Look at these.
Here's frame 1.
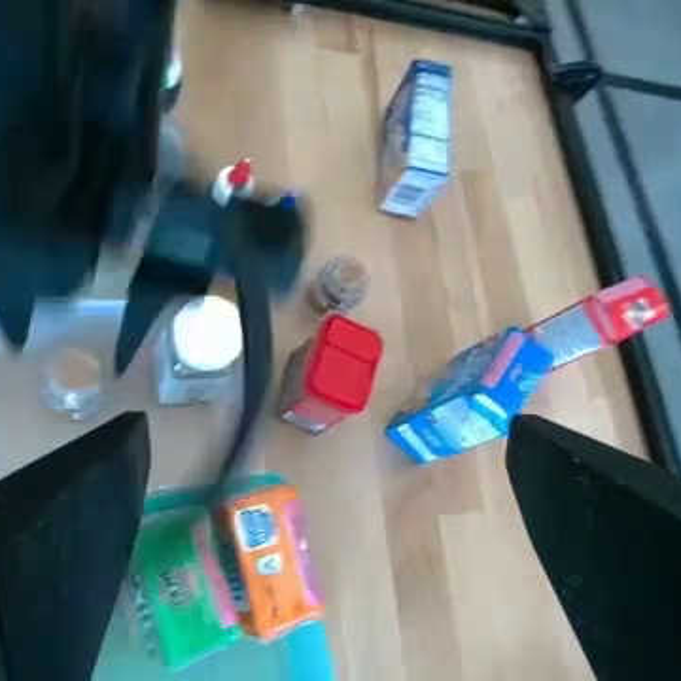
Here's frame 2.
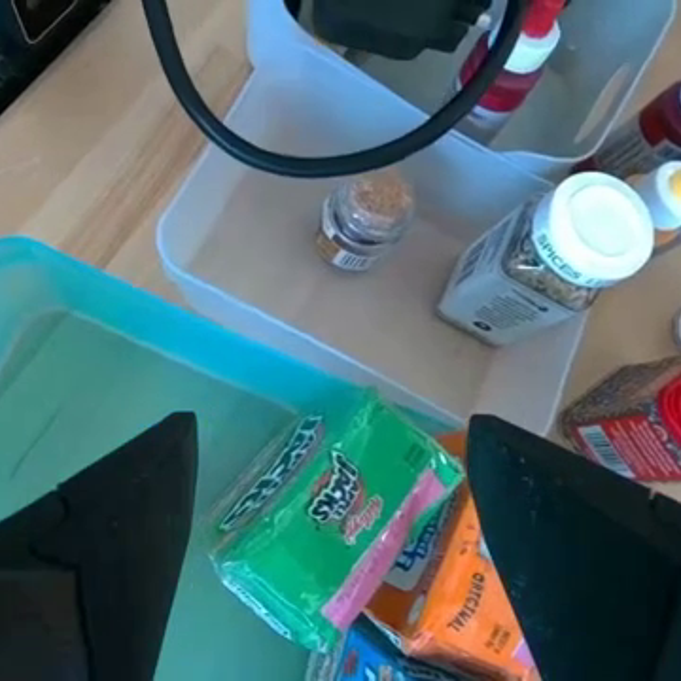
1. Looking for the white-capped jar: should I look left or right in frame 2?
Right
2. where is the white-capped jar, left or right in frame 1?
Left
